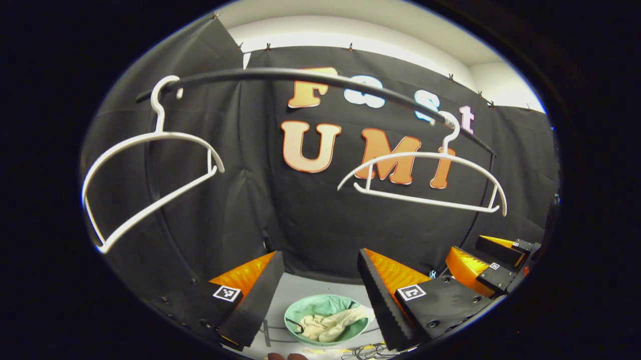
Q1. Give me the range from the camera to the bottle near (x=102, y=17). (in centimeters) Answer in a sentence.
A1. I can't tell, because I don't see any bottle.

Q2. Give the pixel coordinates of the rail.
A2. (x=300, y=76)

